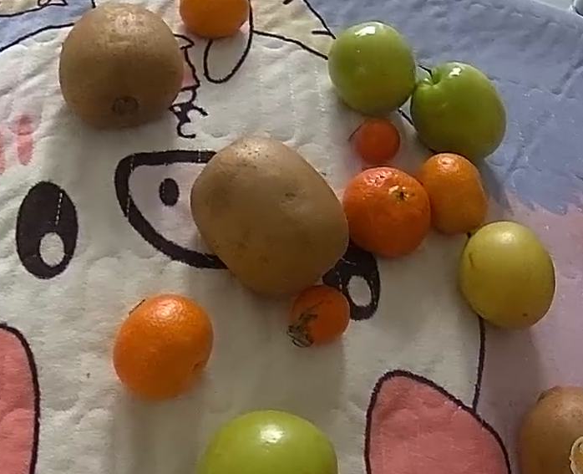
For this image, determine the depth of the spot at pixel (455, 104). 30.2 cm
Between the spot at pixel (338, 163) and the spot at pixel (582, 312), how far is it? 15.0 cm
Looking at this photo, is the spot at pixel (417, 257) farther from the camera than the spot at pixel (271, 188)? yes
